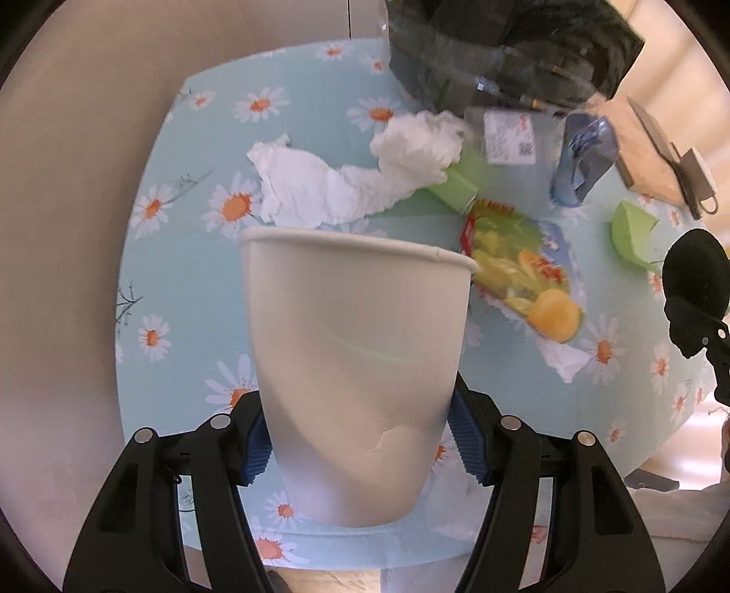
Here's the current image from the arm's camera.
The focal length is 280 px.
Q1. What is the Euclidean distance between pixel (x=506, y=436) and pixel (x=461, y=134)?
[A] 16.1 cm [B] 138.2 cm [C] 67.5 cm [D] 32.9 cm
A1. [A] 16.1 cm

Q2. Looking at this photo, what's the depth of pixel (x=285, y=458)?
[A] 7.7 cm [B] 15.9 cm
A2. [A] 7.7 cm

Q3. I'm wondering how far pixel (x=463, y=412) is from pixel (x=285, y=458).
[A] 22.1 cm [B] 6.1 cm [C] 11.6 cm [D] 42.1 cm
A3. [B] 6.1 cm

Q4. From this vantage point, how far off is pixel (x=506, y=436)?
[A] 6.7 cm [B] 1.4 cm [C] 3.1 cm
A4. [A] 6.7 cm

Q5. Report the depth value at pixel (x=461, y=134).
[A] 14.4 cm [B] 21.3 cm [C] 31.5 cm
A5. [A] 14.4 cm

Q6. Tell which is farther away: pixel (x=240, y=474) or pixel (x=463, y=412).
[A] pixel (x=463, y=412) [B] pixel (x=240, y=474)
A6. [A] pixel (x=463, y=412)

